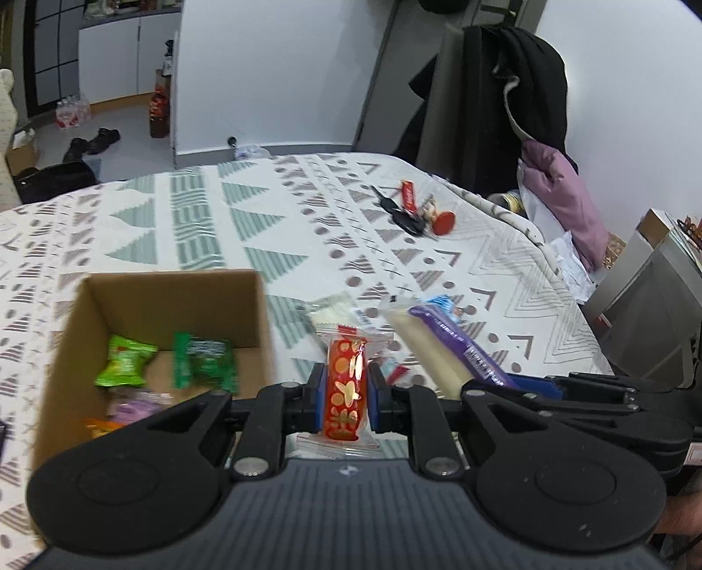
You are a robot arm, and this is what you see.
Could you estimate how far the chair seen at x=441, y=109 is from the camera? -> 628 mm.
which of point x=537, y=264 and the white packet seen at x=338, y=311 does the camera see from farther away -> Point x=537, y=264.
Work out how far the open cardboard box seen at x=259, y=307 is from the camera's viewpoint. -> 227 mm.
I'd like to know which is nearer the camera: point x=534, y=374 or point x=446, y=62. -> Point x=534, y=374.
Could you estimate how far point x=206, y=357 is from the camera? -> 243 mm.
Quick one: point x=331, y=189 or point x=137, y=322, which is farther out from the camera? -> Point x=331, y=189.
